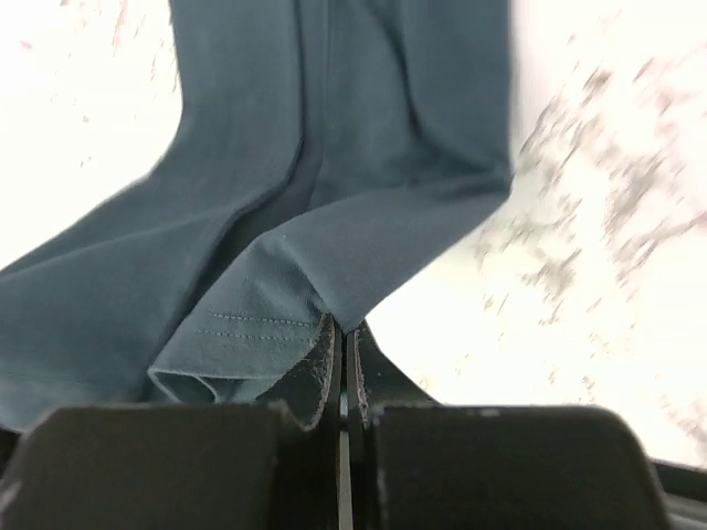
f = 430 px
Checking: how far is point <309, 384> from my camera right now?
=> around 0.087 m
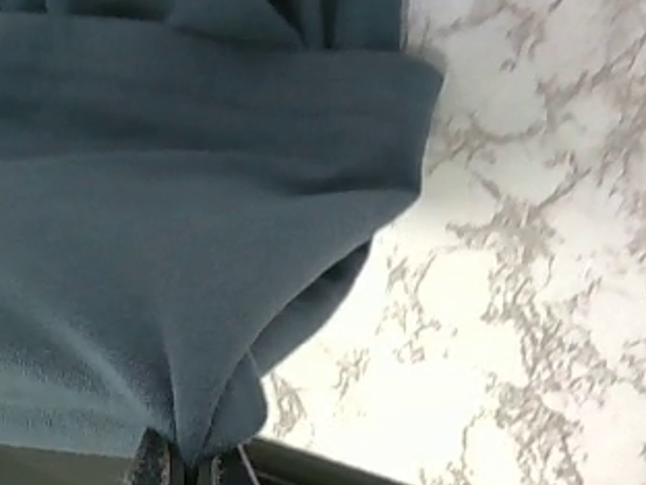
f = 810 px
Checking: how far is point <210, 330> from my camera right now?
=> around 0.136 m
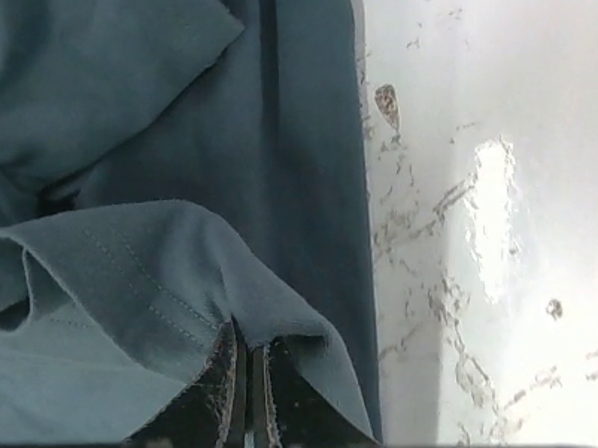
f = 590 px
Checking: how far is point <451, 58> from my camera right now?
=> around 0.196 m
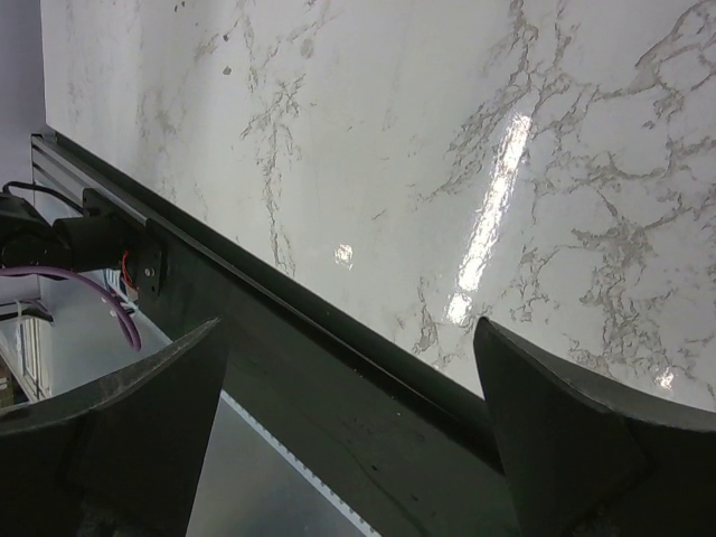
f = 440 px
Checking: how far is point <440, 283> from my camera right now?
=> around 0.268 m
